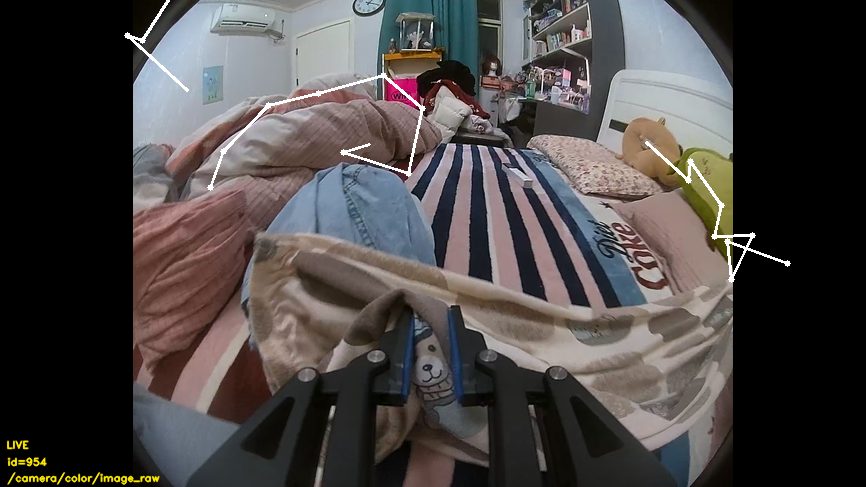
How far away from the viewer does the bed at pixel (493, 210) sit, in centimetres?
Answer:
46.0
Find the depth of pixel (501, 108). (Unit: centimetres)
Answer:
160.7
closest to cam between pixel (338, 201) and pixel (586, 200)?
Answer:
pixel (338, 201)
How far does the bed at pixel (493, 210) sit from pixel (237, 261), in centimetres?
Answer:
46.9
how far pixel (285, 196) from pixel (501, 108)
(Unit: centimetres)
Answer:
187.7
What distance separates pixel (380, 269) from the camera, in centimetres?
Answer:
17.6
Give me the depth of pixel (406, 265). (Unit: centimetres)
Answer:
18.4
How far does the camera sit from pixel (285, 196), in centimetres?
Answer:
37.7
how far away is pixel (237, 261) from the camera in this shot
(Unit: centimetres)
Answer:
23.8
